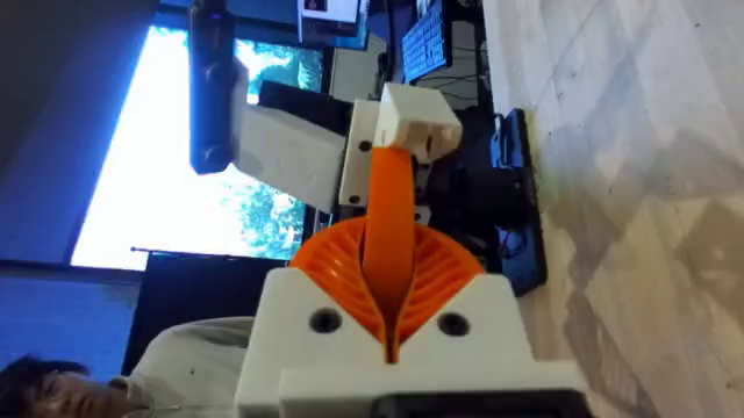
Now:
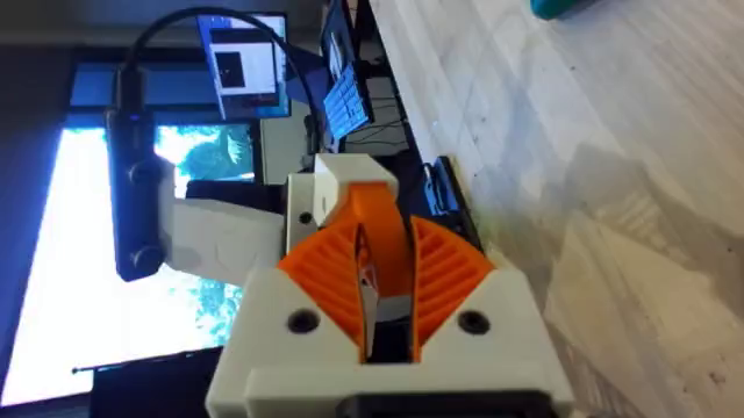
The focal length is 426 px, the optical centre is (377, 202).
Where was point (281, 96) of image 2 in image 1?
[360, 28]
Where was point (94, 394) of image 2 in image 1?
[147, 274]
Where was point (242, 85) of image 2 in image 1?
[324, 9]
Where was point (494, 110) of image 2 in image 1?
[589, 66]
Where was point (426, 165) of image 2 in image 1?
[497, 116]
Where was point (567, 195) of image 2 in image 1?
[651, 168]
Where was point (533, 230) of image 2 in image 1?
[600, 200]
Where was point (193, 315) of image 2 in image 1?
[239, 226]
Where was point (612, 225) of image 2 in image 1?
[694, 207]
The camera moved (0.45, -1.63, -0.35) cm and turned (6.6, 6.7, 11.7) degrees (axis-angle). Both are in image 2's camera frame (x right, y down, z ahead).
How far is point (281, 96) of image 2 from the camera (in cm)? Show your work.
In image 1: (360, 28)
Lens distortion: small
With the camera's turn undone = (360, 28) rotated by (-6.6, -6.7, -11.7) degrees = (282, 92)
Disparity in y = 92 − 96 = -4 px, too small to triangulate
Depth by eye ≈ 145.1 cm
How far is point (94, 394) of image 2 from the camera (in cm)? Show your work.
In image 1: (147, 274)
Lens distortion: small
With the camera's turn undone = (147, 274) rotated by (-6.6, -6.7, -11.7) degrees = (96, 389)
Disparity in y = 389 − 394 = -5 px, too small to triangulate
Depth by eye ≈ 119.2 cm
